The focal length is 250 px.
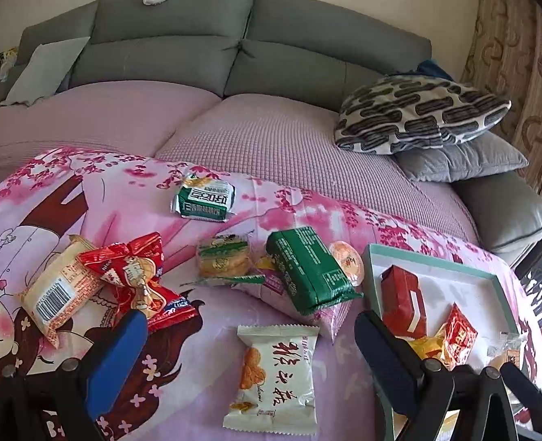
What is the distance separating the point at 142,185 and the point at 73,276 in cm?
17.2

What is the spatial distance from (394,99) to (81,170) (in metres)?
0.608

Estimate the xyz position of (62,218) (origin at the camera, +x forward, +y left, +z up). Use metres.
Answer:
(0.211, 0.235, 0.008)

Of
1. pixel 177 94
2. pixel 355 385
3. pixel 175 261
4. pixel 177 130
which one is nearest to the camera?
pixel 355 385

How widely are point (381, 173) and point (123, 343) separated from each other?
0.493 meters

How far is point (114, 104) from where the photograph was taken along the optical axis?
21.51 inches

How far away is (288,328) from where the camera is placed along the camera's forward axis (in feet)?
0.607

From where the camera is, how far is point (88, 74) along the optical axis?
0.722 metres

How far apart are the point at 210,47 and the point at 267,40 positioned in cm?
21.8

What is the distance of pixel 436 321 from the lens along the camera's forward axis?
0.766 ft

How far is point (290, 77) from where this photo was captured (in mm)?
779

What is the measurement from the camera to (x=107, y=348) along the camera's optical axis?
6.6 cm

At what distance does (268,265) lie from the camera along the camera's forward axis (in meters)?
0.214

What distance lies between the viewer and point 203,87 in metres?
0.804

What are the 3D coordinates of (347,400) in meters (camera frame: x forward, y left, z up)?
(0.159, -0.067, -0.144)

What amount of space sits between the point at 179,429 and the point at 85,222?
227 millimetres

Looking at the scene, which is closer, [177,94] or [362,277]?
[362,277]

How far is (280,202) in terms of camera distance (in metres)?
0.327

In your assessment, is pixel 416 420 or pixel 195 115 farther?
pixel 195 115

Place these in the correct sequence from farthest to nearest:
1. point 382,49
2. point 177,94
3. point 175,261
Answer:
point 382,49
point 177,94
point 175,261

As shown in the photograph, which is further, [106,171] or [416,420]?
[106,171]

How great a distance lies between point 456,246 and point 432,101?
0.954ft

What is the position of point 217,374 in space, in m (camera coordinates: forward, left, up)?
(0.158, 0.038, -0.114)
